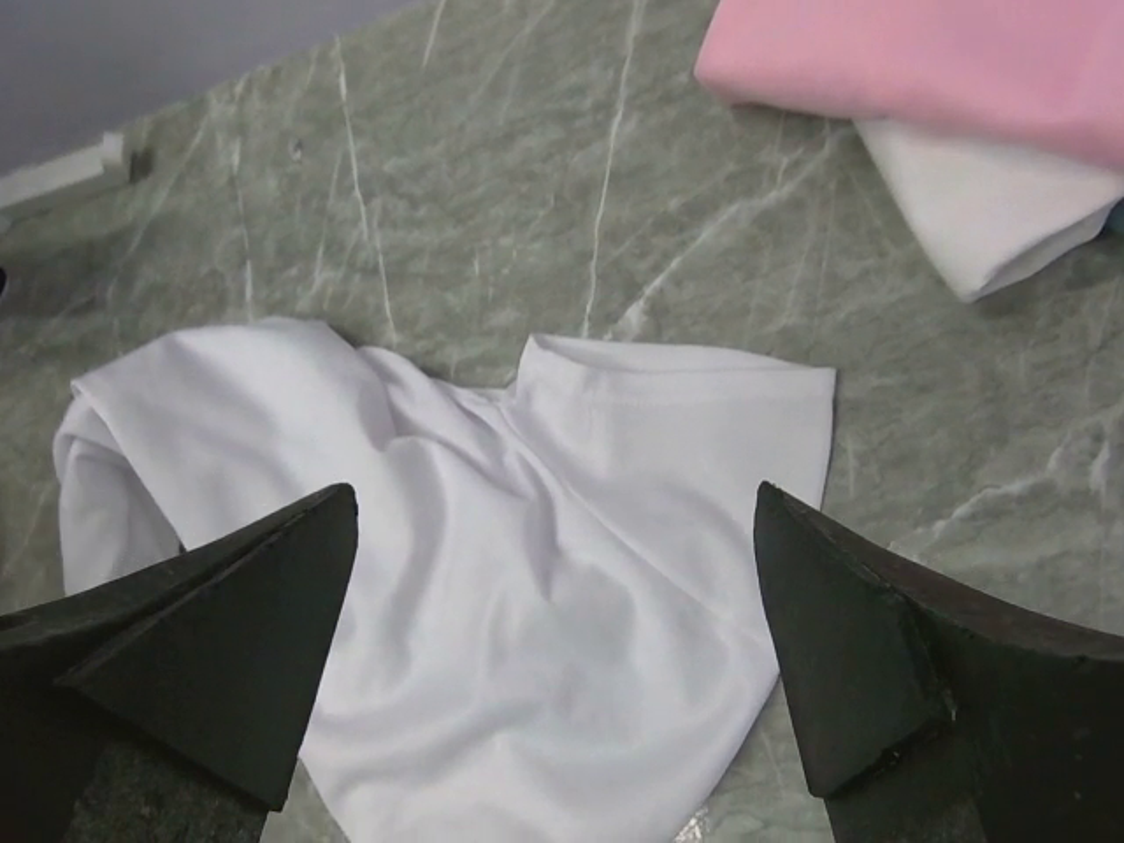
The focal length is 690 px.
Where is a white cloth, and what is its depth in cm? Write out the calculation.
Location: (993, 211)
Edge pixels: (962, 299), (993, 142)
Size in pixels = sqrt((993 - 962)**2 + (299 - 142)**2) = 160 px
Actual size ~ 6.1 cm
Distance = focal length * actual size / size in pixels = 690 * 6.1 / 160 = 26.3 cm
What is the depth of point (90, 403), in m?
0.361
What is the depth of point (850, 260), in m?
0.334
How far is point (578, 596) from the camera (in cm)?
34.5
